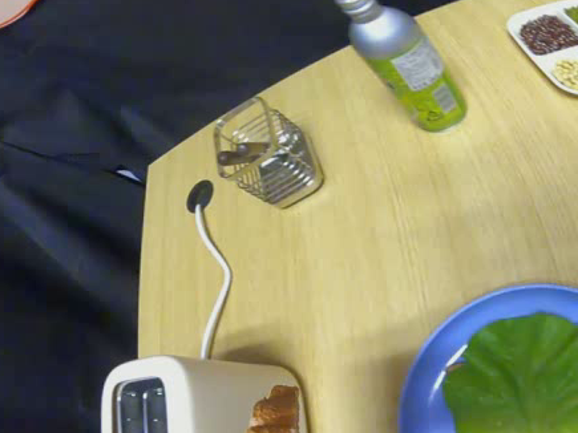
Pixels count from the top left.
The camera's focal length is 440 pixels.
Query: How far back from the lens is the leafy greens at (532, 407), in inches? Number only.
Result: 9.8
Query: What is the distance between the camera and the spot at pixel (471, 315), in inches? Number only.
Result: 12.3
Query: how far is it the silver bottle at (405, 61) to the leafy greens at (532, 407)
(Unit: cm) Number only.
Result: 32.4
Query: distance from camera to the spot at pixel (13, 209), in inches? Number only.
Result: 32.7
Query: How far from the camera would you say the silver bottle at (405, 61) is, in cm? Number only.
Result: 33.9
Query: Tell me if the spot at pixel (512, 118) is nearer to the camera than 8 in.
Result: no
